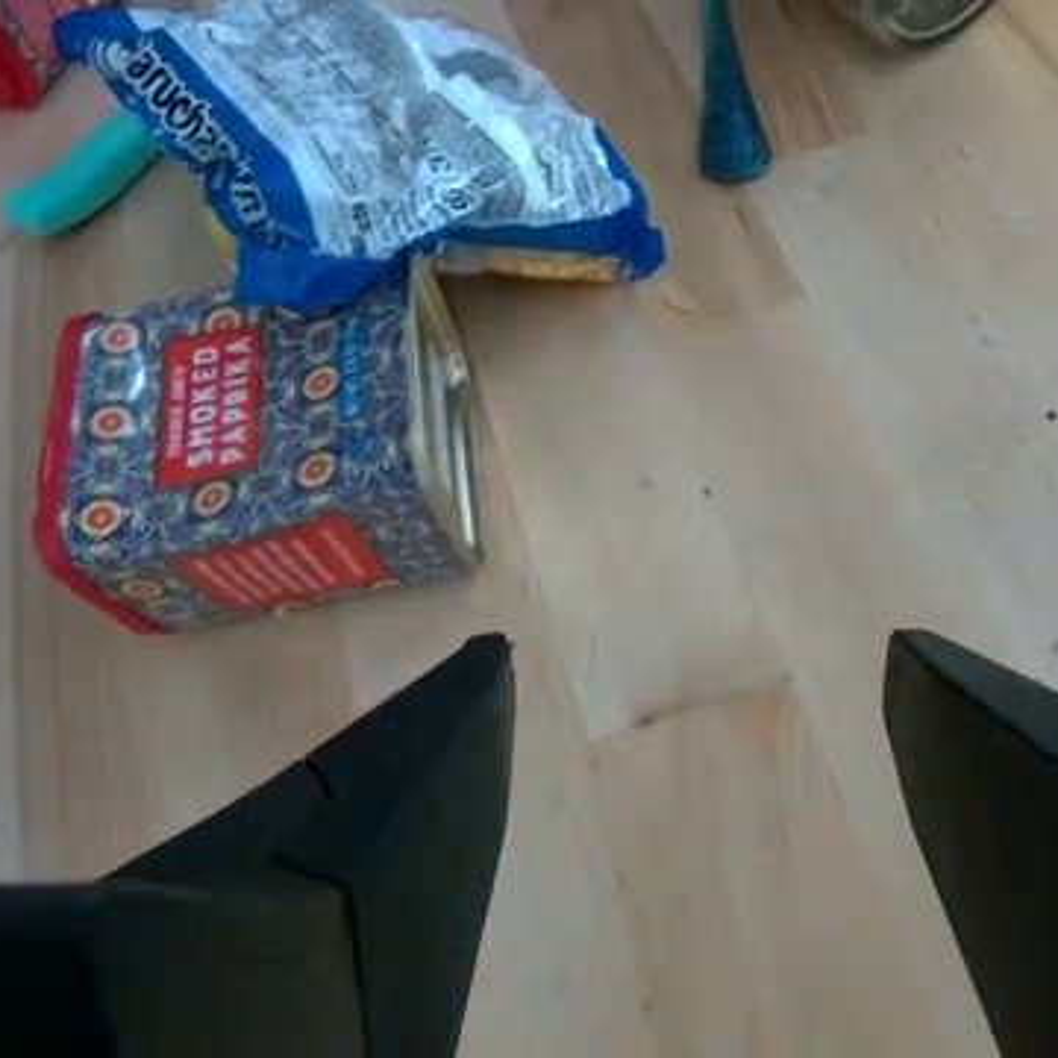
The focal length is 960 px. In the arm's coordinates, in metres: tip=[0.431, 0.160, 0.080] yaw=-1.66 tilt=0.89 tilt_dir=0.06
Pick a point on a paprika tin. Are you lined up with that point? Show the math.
Paprika tin: pixel (254, 465)
Going straight down, the gripper lands at: (768, 838)
Gap right in the picture ≈ -0.093 m
Gap up in the picture ≈ 0.065 m
Picture right, in the arm's axes = (cos(yaw), sin(yaw)) = (cos(-1.66), sin(-1.66)) = (-0.089, -0.996)
Picture up, in the arm's axes = (-sin(yaw), cos(yaw)) = (0.996, -0.089)
Move = gap right * picture right + gap up * picture up = -0.093 * (-0.089, -0.996) + 0.065 * (0.996, -0.089) = (0.073, 0.087) m
New position = tip + move = (0.431, 0.160) + (0.073, 0.087) = (0.504, 0.247) m
Length of the move = sqrt(0.073^2 + 0.087^2) = 0.114 m
Lined up (within 0.02 m)? 0.114 >= 0.02, so no
